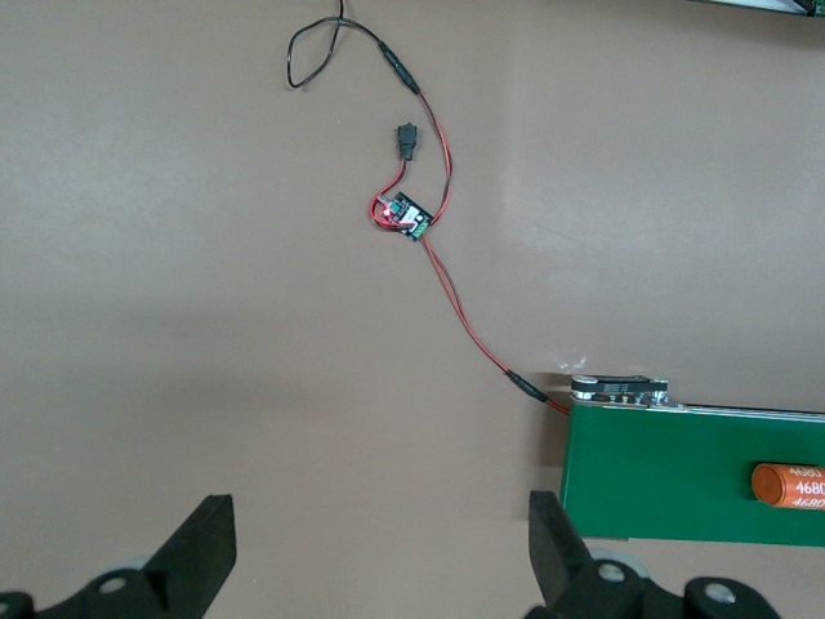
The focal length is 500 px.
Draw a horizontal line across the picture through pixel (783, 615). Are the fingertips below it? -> no
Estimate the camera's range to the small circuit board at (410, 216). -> around 56.3 cm
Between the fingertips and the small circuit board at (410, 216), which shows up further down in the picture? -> the fingertips
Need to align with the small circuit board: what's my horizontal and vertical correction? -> 0.3 cm right and 13.8 cm up
